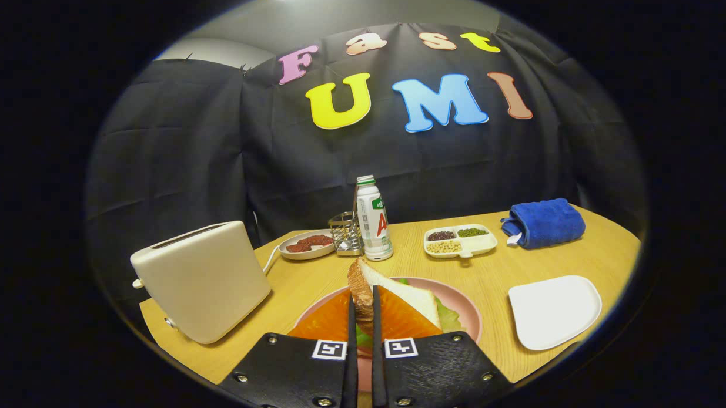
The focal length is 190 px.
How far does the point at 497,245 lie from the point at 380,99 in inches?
27.70

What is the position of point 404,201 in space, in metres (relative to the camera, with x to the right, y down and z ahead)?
(0.152, -0.010, 0.689)

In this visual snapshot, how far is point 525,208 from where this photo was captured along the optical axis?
1.044ft

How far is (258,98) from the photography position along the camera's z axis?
30.45 inches

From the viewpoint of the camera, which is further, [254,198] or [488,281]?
[254,198]

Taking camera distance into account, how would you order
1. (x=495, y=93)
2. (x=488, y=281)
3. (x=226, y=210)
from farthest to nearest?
(x=226, y=210) > (x=495, y=93) > (x=488, y=281)

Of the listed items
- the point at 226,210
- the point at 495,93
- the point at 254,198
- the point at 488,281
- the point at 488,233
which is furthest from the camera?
the point at 254,198

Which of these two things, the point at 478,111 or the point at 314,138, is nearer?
the point at 478,111

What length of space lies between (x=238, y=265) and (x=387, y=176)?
588 mm

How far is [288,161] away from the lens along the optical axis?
784mm

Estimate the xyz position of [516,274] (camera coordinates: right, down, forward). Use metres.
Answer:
(0.246, 0.127, 0.204)

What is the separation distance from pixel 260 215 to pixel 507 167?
115.8cm

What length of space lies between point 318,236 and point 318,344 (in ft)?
1.68

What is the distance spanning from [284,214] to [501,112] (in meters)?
1.09

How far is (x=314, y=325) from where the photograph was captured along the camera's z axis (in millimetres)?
81

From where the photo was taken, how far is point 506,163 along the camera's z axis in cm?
55.7

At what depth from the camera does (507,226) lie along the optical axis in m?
0.35

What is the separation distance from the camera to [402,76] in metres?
0.60

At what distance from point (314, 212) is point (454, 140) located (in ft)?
2.14

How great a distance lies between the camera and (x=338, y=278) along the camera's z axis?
0.33m

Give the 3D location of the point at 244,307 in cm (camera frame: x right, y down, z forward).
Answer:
(-18.4, 18.1, 20.3)

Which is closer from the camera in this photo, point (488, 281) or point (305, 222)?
point (488, 281)

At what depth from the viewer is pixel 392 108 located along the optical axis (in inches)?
25.25
